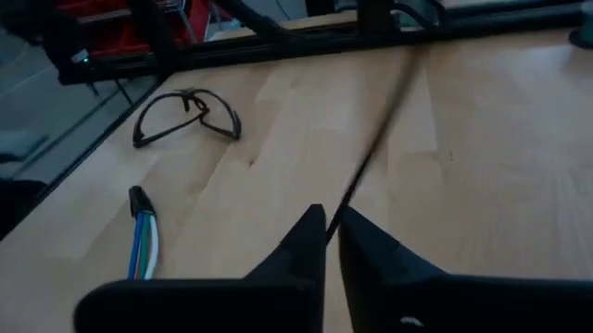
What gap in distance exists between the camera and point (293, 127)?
344mm

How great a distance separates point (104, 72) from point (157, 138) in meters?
0.331

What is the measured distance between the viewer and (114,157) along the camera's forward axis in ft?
1.222

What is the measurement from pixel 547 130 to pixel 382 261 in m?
0.282

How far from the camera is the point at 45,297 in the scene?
0.243m

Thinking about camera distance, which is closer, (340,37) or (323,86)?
(323,86)

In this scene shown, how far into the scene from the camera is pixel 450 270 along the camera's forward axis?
19.3 centimetres

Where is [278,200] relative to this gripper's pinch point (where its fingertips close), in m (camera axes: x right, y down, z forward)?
(-0.027, 0.010, 0.159)

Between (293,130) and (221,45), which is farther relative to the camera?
(221,45)

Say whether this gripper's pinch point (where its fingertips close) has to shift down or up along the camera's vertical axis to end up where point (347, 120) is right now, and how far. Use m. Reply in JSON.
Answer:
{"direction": "up", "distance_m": 0.071}

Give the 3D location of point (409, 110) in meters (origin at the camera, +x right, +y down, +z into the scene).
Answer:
(0.121, -0.062, 0.323)

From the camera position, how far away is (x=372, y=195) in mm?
251

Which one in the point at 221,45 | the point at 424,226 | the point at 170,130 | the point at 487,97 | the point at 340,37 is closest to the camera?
the point at 424,226

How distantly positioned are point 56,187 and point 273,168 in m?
0.272

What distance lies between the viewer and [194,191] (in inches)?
11.70

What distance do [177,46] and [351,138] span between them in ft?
1.277

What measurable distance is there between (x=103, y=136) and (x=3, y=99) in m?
3.138

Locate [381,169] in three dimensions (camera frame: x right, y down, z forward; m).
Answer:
(0.076, 0.001, 0.270)

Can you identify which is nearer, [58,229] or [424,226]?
[424,226]

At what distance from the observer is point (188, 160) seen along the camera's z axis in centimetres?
33.8

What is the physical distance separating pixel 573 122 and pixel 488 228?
14.3 cm

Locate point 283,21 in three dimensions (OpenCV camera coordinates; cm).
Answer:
(-2.4, -27.2, 55.5)

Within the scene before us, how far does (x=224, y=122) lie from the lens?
374mm

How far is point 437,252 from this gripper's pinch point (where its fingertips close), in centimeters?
13.3

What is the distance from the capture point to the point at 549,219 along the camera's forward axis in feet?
0.662

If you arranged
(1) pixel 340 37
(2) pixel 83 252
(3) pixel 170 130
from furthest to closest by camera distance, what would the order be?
(1) pixel 340 37 > (3) pixel 170 130 > (2) pixel 83 252

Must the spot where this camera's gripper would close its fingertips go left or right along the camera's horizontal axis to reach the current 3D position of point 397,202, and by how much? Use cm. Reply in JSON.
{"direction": "right", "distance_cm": 7.1}
